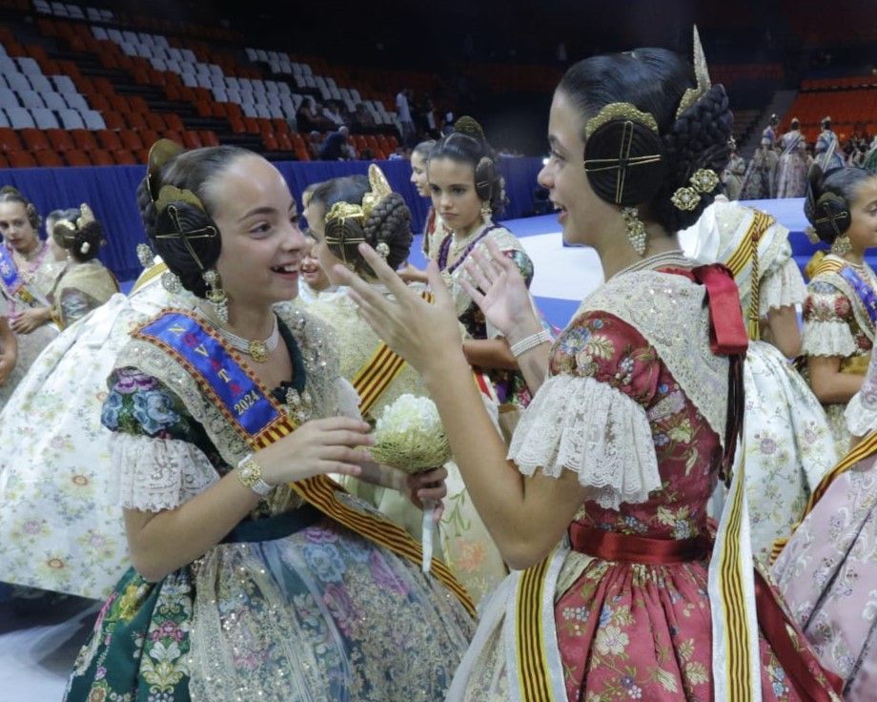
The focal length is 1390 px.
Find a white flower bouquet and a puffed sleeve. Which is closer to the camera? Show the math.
White flower bouquet: at (412, 447), depth ≈ 189.5 cm
Puffed sleeve: at (595, 412), depth ≈ 151.5 cm
Comparison: 151.5 < 189.5
Closer to the camera: puffed sleeve
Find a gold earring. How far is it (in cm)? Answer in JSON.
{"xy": [216, 295], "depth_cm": 188.4}
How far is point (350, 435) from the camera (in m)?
1.736
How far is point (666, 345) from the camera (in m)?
1.545
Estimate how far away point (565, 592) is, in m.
1.653
